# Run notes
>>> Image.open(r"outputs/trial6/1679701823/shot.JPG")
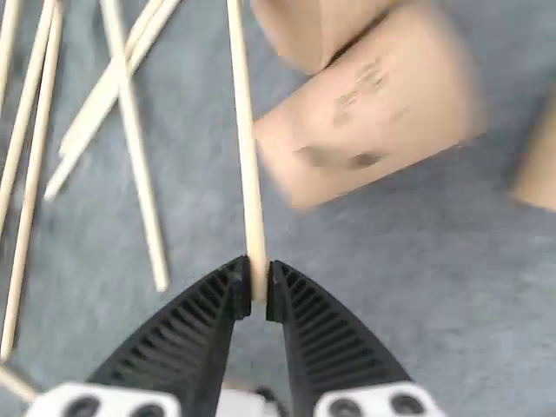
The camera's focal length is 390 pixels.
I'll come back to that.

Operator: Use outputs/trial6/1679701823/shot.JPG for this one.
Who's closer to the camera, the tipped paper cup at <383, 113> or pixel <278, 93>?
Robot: tipped paper cup at <383, 113>
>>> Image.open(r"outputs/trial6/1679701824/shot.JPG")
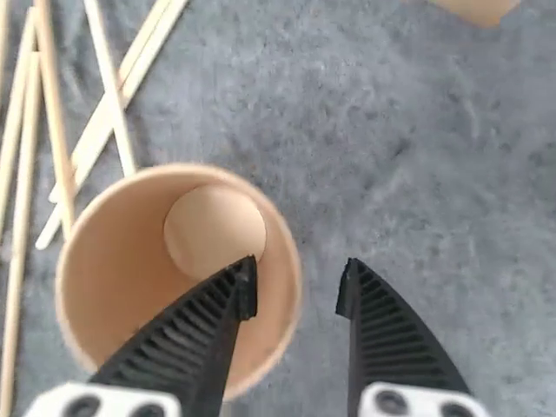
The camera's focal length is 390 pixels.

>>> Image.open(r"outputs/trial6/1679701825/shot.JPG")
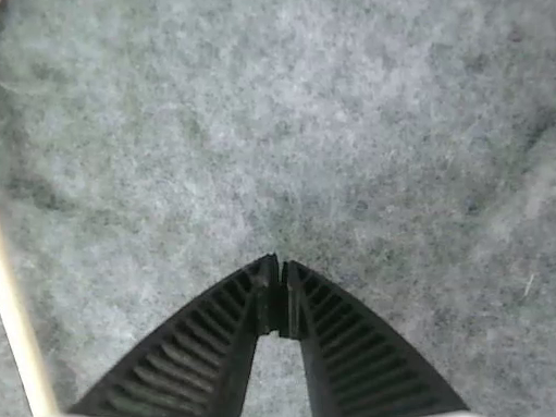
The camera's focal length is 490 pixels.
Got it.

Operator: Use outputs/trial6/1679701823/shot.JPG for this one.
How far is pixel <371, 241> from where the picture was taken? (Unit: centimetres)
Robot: 24.1
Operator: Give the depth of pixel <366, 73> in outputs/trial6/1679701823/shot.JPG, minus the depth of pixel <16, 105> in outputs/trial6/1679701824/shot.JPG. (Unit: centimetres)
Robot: -2.6
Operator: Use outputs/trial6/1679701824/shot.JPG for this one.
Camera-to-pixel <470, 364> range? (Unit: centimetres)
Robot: 21.8
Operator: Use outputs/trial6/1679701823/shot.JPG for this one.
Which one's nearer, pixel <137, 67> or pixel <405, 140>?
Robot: pixel <405, 140>
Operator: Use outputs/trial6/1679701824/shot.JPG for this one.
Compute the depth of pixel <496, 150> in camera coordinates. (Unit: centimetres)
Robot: 20.4
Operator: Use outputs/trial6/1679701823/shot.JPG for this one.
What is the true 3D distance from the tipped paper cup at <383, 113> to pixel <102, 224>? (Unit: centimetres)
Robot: 17.1
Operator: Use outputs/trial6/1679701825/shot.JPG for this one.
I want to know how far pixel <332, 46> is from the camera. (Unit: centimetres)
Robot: 12.0
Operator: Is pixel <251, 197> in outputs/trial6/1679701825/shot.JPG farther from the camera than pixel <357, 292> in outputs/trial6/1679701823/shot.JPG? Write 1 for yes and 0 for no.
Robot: 0
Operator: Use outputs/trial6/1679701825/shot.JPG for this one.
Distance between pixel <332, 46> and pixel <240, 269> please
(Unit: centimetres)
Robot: 5.9
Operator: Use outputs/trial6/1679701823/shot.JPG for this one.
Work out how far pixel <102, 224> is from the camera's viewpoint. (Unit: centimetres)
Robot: 23.1
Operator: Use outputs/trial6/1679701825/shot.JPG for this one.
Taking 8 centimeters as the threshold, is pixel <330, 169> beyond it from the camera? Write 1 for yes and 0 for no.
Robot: 1
